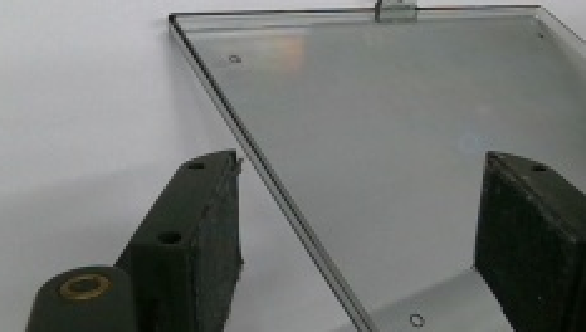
farther from camera: point (536,66) or the lid at (421,147)? -> Point (536,66) is further away.
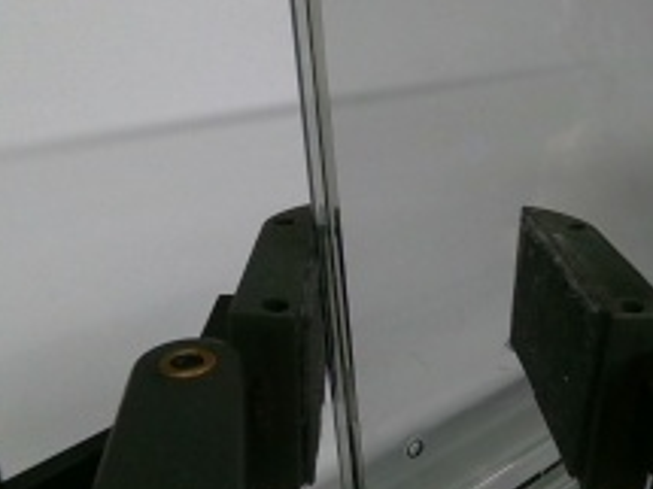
farther from camera: point (490,469) or point (186,83)? -> Point (186,83) is further away.
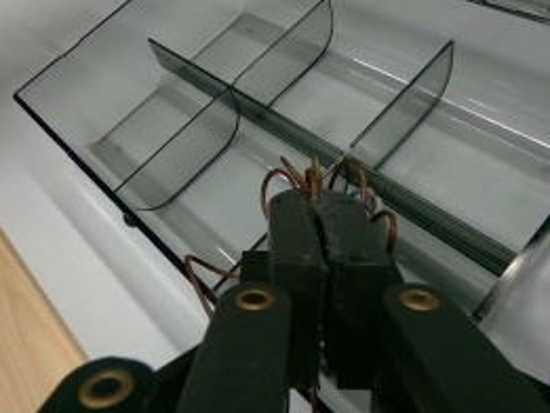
farther from camera: point (251,192) or point (232,55)? -> Point (232,55) is further away.
